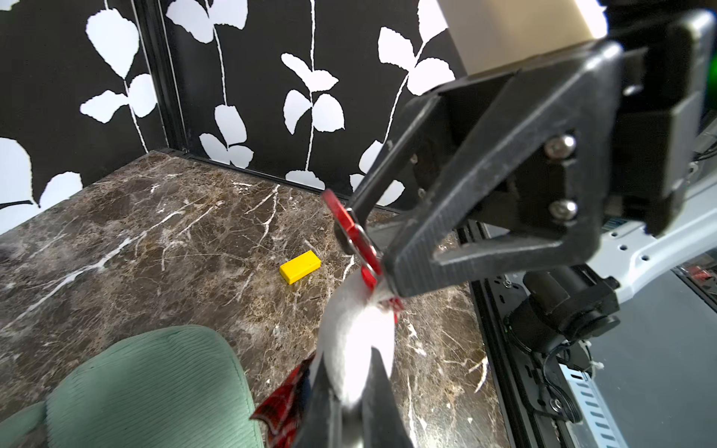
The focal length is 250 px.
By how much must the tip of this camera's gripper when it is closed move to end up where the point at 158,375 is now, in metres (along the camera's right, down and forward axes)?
(-0.193, 0.097, 0.154)

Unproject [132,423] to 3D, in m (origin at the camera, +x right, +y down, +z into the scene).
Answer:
(-0.198, 0.175, 0.226)

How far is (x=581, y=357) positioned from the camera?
1.228 ft

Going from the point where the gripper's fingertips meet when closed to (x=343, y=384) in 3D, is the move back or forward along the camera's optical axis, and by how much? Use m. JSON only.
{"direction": "back", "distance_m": 0.026}

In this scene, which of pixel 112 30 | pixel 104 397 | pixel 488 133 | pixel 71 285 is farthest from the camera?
pixel 112 30

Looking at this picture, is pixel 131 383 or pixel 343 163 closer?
pixel 131 383

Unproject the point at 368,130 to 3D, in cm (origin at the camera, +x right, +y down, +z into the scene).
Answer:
(3.7, -18.1, 56.0)

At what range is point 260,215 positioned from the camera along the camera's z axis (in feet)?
1.565

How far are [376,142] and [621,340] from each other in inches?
21.84

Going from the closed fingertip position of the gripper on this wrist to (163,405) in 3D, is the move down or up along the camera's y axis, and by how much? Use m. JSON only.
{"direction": "down", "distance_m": 0.117}

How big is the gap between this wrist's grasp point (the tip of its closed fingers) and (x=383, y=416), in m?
0.034

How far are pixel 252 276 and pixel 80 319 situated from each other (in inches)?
7.50

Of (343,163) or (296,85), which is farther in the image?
(343,163)

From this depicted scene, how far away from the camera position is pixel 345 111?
1.787 ft

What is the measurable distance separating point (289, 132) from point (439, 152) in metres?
0.528

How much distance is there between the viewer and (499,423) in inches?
11.74

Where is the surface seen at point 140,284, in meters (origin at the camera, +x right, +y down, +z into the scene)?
(-0.283, 0.085, 0.335)

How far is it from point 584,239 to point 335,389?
0.089m

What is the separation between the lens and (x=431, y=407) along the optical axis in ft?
0.969

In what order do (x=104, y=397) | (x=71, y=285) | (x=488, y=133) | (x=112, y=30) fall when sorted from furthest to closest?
(x=112, y=30) → (x=71, y=285) → (x=104, y=397) → (x=488, y=133)

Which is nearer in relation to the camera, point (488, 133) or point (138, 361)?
point (488, 133)

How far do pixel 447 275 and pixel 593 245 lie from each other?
52mm

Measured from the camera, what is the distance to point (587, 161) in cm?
7.2

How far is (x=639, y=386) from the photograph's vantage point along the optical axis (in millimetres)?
367

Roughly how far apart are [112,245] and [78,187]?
174 mm

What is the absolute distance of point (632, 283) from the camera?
260 millimetres

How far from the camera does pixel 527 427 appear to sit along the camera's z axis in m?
0.293
